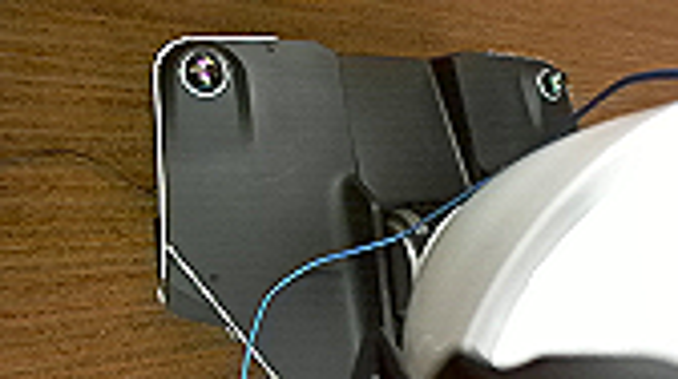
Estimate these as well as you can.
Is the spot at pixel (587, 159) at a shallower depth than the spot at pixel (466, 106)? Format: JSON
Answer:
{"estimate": true}
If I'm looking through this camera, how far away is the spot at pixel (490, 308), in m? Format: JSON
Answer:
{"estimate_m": 0.116}
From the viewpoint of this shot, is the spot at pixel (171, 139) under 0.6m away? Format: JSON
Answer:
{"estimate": true}
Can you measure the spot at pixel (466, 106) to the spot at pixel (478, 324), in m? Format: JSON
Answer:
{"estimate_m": 0.494}
